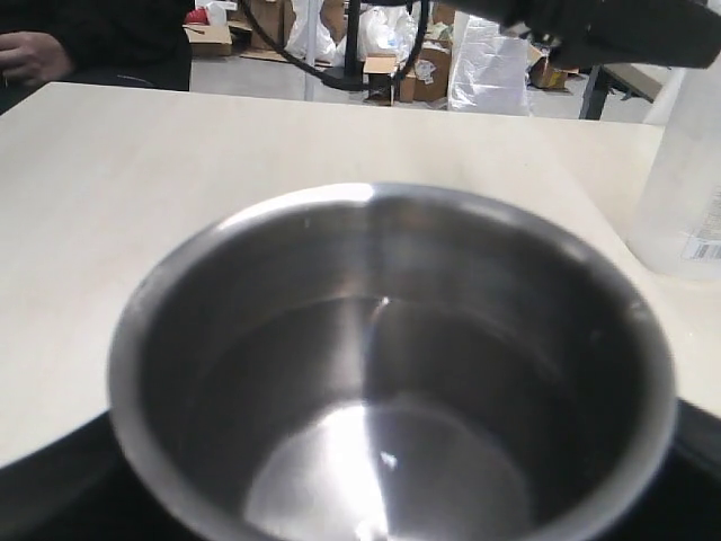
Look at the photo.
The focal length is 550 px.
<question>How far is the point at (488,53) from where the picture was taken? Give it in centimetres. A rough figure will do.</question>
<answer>264 cm.</answer>
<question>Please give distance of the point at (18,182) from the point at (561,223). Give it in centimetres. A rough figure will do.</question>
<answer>39 cm.</answer>
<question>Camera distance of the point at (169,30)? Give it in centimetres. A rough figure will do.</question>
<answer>99 cm.</answer>
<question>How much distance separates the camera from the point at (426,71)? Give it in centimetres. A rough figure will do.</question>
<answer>292 cm.</answer>
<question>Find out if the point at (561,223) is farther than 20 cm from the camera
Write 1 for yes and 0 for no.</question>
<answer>1</answer>
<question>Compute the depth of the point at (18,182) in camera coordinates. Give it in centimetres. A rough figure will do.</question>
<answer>39 cm.</answer>
